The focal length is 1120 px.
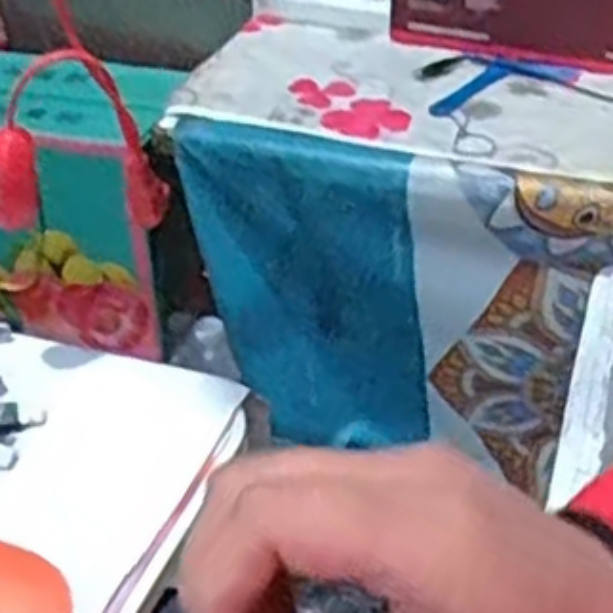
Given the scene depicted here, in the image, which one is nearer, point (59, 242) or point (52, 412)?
point (52, 412)

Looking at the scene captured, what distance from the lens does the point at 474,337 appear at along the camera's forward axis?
88.1cm

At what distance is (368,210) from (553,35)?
21.9 centimetres

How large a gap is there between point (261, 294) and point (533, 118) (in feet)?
0.822

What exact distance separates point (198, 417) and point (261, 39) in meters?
0.460

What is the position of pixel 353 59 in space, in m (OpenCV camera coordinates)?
(0.038, -0.199, 0.924)

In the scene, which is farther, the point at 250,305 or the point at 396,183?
the point at 250,305

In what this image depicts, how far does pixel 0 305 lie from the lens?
1.091m

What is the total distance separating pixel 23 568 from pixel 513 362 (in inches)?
19.46

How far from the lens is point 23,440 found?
0.594 meters

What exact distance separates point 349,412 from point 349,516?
0.713 meters

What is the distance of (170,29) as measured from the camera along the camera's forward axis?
110.8cm

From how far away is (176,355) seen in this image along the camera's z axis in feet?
3.794

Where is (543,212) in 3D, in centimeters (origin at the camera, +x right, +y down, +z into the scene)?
(16.2, -6.4, 76.3)

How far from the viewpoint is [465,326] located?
886mm

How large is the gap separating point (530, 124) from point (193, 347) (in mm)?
467

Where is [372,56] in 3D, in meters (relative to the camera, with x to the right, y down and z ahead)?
(0.054, -0.203, 0.929)

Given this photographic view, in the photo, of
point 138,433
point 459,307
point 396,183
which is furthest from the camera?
point 459,307

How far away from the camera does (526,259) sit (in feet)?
2.676

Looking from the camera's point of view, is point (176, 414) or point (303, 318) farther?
point (303, 318)

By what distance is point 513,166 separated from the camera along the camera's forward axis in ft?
2.542

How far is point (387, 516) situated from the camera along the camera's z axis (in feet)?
0.819

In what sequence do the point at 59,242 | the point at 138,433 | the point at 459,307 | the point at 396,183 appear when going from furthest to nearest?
the point at 59,242, the point at 459,307, the point at 396,183, the point at 138,433
